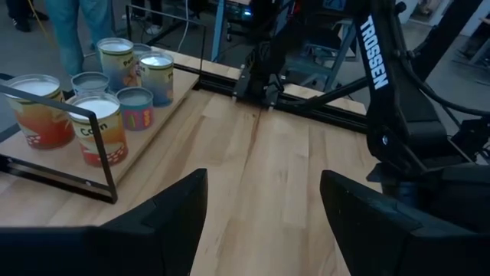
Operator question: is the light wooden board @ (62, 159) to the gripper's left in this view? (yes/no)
yes

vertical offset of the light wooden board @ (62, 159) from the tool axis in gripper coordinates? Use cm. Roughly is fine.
11 cm down

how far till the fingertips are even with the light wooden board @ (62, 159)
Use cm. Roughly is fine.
about 26 cm

